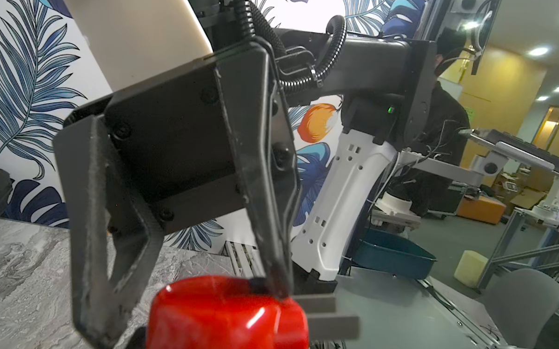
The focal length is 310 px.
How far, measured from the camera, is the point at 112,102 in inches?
4.77

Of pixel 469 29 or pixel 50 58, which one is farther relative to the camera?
pixel 469 29

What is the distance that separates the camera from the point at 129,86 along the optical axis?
127 mm

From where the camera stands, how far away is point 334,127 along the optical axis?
2.487 feet

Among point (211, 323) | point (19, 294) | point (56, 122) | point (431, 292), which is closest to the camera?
point (211, 323)

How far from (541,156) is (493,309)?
0.783 metres

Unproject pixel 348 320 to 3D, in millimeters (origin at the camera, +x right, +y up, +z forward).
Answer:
(20, -42, 103)

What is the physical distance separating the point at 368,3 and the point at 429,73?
332 mm

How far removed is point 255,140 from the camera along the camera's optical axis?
105 millimetres

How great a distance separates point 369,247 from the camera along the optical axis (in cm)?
85.6

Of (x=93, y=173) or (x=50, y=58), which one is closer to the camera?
(x=93, y=173)

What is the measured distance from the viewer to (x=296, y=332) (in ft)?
0.255

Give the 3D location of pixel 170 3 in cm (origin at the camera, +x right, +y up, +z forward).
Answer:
(-4.2, 6.2, 11.4)

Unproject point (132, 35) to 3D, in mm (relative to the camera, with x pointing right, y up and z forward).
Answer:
(-60, 53, 117)

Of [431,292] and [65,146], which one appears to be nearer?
[65,146]

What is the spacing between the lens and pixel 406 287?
879 millimetres

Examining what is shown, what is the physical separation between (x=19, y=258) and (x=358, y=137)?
568mm

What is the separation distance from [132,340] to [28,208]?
70.2 centimetres

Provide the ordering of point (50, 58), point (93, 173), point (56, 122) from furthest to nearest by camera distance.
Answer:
point (56, 122) → point (50, 58) → point (93, 173)

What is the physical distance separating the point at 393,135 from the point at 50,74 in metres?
0.601

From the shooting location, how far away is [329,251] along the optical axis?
0.463 meters

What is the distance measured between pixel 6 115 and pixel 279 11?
571 millimetres

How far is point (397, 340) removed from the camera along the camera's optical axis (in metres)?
0.654
